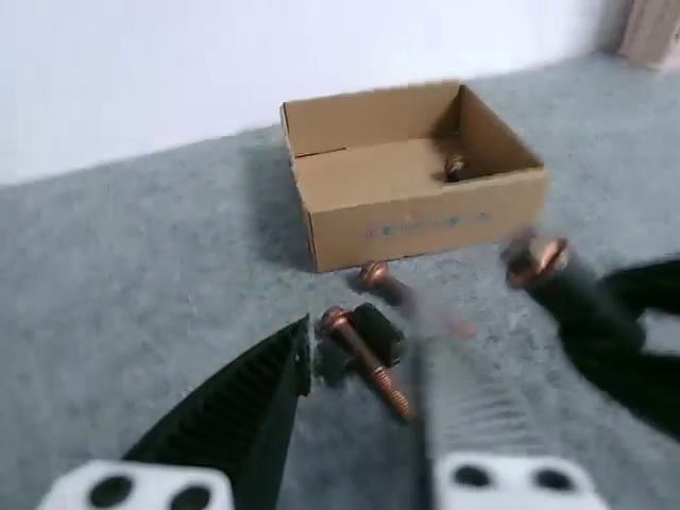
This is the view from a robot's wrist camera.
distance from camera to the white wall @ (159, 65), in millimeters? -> 401 mm
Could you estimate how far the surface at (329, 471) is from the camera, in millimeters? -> 207 mm
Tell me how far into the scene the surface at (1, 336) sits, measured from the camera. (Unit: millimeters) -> 280 mm
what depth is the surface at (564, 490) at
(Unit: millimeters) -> 72 mm
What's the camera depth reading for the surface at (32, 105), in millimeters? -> 383 mm
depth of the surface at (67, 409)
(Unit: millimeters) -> 239 mm
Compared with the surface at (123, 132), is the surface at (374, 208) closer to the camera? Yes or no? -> yes
